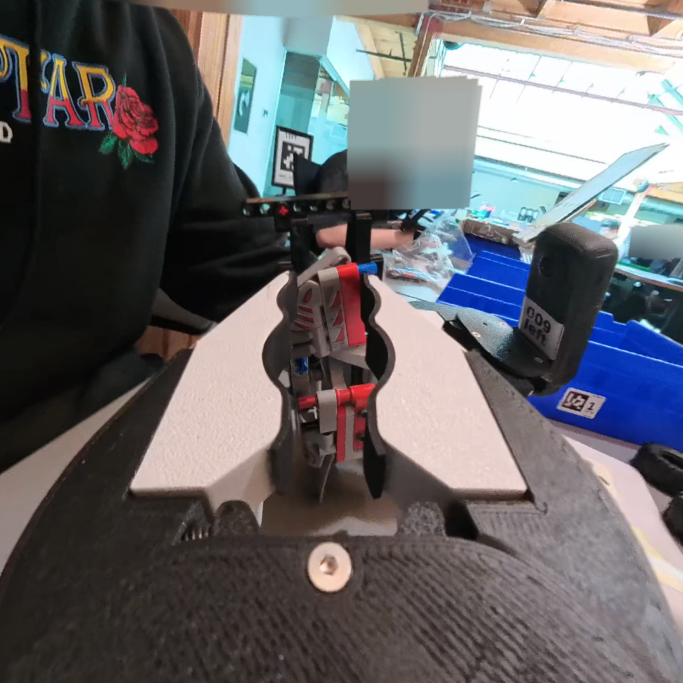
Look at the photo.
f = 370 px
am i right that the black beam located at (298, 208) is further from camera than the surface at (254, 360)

Yep.

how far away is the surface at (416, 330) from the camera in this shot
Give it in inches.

4.0 in.

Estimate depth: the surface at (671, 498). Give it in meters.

0.360 m.

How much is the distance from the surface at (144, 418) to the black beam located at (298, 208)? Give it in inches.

4.8 in.

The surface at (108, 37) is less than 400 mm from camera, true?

Yep.

